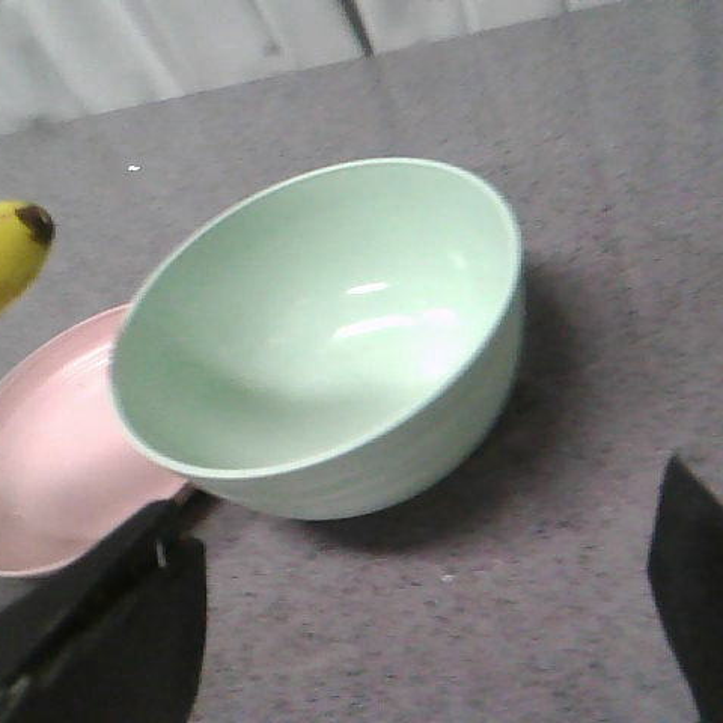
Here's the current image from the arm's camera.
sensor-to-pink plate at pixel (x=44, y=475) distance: 449 mm
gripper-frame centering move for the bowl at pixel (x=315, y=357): Left: 57 mm, down: 84 mm
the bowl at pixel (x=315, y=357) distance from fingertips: 309 mm
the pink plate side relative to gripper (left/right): Left
